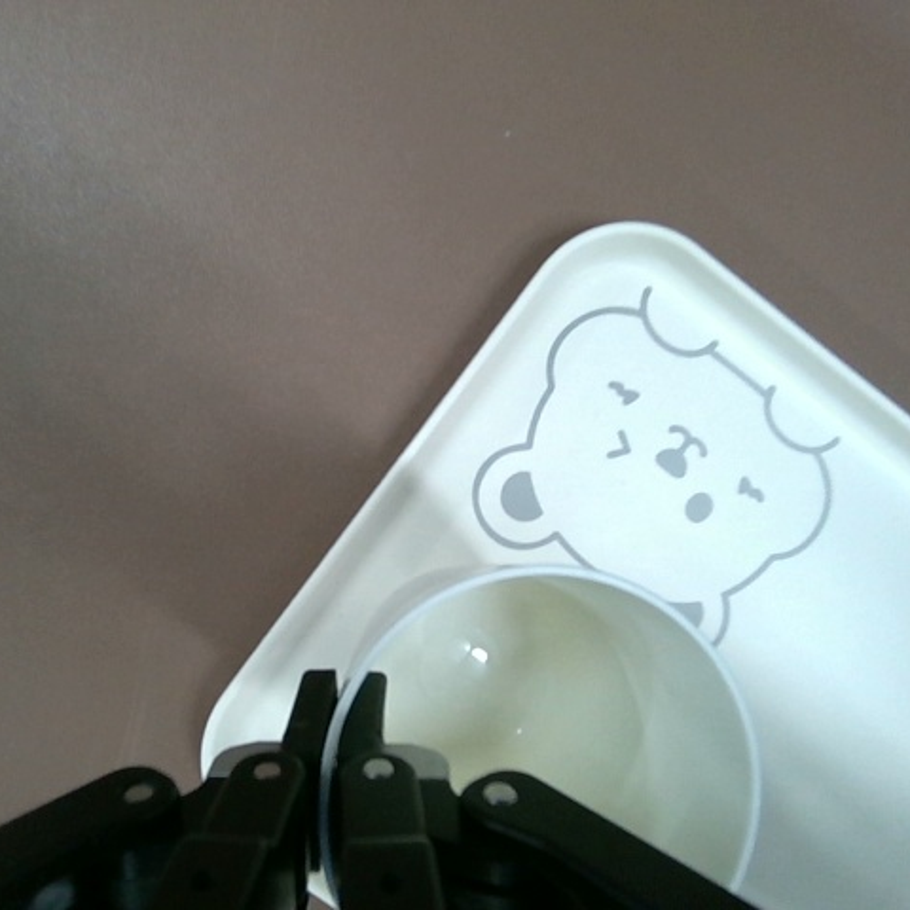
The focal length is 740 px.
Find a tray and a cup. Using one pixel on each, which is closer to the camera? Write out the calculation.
Tray: pixel (643, 427), depth ≈ 22.5 cm
Cup: pixel (560, 673), depth ≈ 19.1 cm
Compare the depths: 19.1 < 22.5
Closer to the camera: cup
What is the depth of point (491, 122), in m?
0.223
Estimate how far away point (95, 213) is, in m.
0.218
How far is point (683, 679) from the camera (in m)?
0.151
